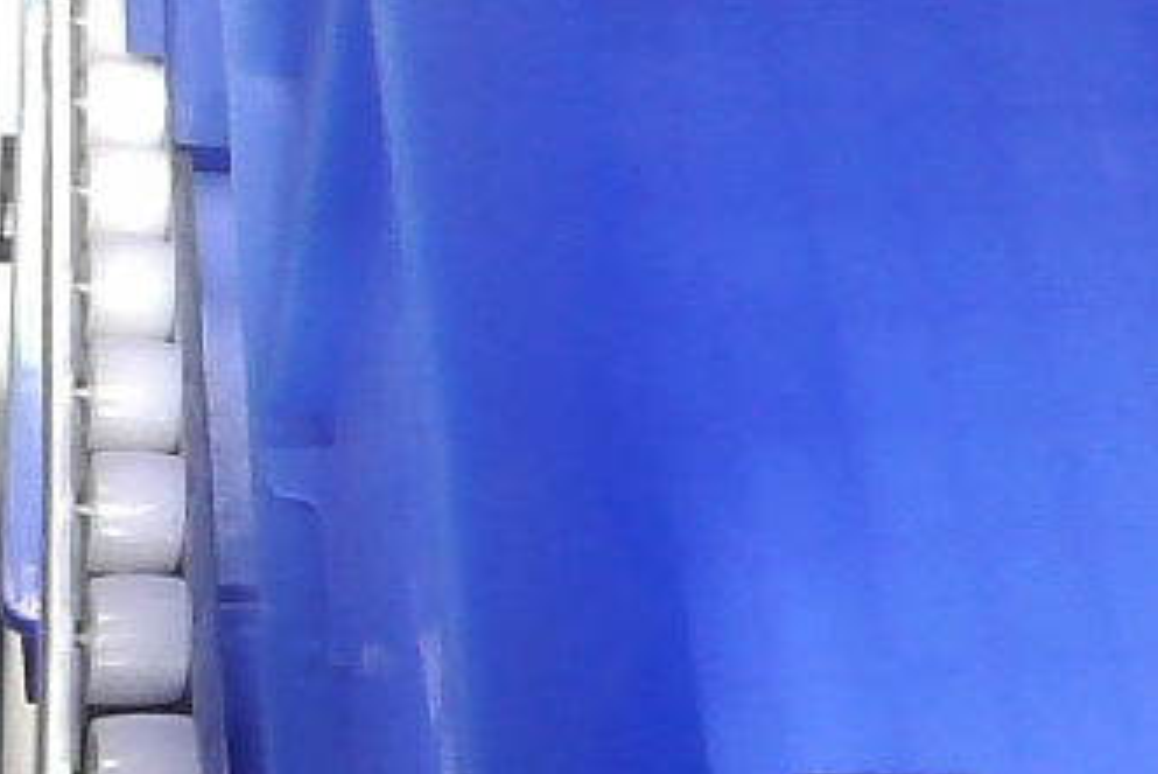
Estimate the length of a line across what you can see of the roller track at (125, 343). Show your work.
True size ≈ 3.8 cm
Edge pixels: (48, 343), (192, 344)
Apparent size = sqrt((192 - 48)^2 + (344 - 343)^2) = 144 px
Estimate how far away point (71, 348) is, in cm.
45.6
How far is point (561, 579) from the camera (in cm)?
11.5
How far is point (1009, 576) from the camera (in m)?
0.286
